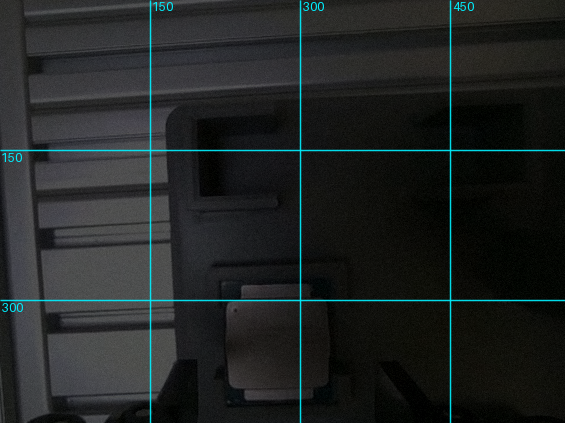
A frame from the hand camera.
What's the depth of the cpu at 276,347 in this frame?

about 18.1 centimetres

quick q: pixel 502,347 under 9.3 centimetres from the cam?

no

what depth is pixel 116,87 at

about 20.2 centimetres

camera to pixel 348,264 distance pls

about 19.8 centimetres

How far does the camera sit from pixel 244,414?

about 18.6 centimetres

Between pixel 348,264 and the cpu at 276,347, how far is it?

about 4.7 centimetres

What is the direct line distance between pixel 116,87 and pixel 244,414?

about 15.3 centimetres

